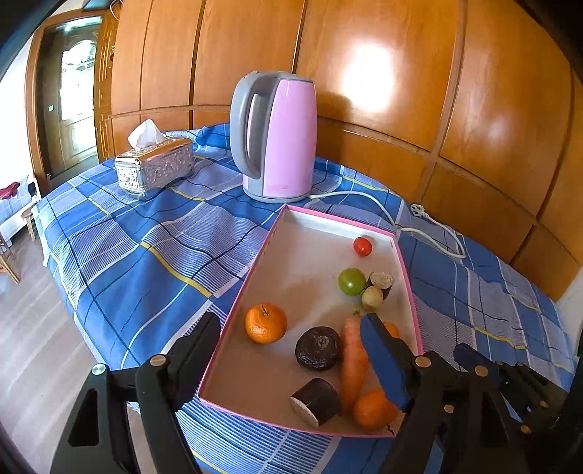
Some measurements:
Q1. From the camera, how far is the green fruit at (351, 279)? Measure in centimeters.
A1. Roughly 24.9cm.

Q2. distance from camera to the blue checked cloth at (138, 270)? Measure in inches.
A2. Roughly 9.4in.

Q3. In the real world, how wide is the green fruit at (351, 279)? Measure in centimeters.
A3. Roughly 3.3cm.

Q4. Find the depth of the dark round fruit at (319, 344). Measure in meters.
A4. Roughly 0.184m.

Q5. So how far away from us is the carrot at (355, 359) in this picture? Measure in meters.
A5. Roughly 0.172m.

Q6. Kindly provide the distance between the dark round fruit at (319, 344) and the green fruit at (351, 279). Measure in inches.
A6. Roughly 3.7in.

